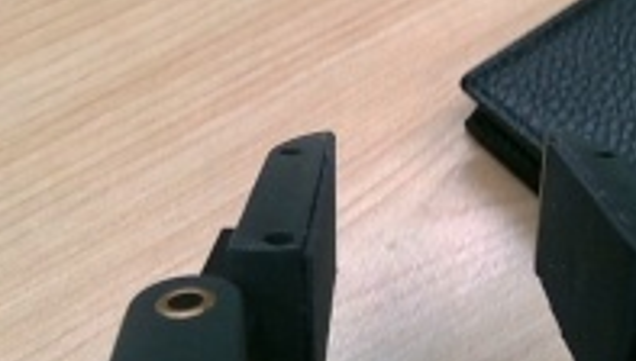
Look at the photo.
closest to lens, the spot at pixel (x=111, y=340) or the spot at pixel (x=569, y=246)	The spot at pixel (x=569, y=246)
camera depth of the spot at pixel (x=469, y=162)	157 millimeters
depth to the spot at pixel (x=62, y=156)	179 millimeters
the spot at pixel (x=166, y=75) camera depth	189 millimeters
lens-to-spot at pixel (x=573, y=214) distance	88 millimeters
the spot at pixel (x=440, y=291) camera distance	141 millimeters
